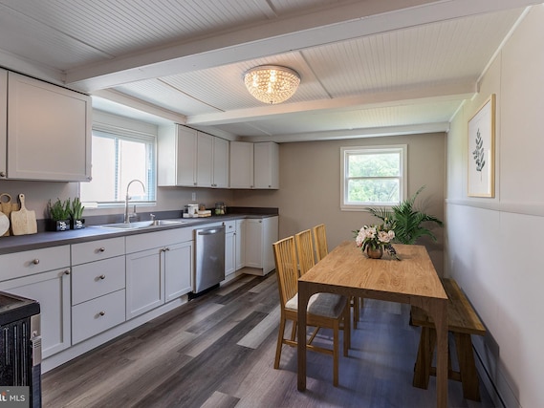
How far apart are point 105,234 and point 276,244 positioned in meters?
1.38

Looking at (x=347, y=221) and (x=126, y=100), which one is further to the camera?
(x=347, y=221)

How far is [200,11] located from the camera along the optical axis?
5.05 feet

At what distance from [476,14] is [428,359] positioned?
6.51 ft

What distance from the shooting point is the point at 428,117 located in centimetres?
353

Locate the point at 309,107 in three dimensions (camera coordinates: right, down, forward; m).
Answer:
(0.38, -1.00, 3.03)

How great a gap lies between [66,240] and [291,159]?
3596 mm

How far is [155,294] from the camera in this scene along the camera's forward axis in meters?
2.86

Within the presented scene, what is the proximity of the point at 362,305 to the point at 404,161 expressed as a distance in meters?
2.22

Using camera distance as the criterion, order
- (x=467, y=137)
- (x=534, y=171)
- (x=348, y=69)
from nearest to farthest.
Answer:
(x=534, y=171) → (x=348, y=69) → (x=467, y=137)

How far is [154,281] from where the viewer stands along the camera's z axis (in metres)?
2.84

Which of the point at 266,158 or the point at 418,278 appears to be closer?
the point at 418,278

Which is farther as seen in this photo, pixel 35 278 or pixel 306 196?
pixel 306 196

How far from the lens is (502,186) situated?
181cm

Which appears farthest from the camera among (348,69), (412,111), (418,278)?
(412,111)

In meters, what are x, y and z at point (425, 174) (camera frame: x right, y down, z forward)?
(2.21, -0.43, 4.23)

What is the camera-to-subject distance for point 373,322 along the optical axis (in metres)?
2.93

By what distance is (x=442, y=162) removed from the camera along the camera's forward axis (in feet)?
13.6

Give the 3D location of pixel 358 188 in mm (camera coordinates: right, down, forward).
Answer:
(1357, -242, 4637)

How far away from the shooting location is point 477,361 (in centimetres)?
228

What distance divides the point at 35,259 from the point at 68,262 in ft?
0.68

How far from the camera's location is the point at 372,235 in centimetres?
243

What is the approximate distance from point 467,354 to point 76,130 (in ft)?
10.7
